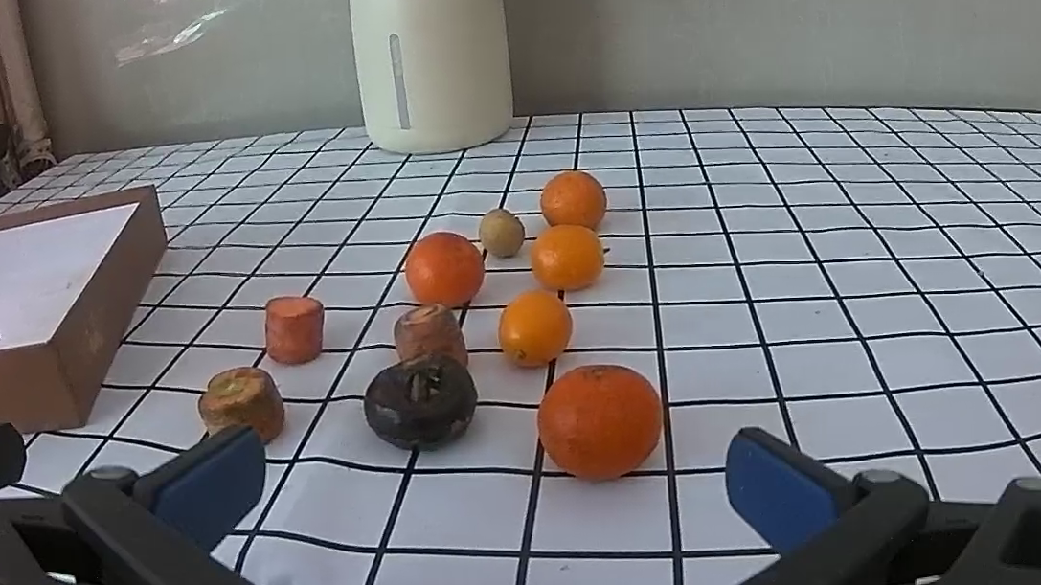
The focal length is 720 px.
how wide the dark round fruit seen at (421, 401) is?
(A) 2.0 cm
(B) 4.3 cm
(B)
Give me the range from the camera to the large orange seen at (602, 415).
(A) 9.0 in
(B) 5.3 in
(A)
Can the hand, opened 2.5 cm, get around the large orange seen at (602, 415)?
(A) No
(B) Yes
(A)
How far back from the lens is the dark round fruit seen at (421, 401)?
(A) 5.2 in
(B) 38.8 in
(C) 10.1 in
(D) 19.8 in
(C)
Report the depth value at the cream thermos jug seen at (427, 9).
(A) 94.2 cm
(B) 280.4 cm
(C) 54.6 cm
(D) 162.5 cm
(C)
